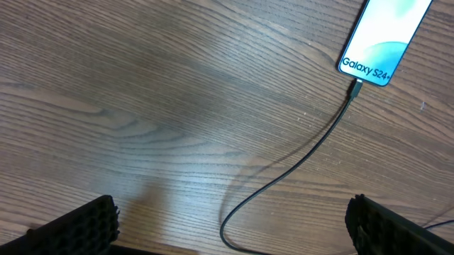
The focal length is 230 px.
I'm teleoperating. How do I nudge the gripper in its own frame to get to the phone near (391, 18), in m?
right by 0.192; up by 0.070; forward by 0.225
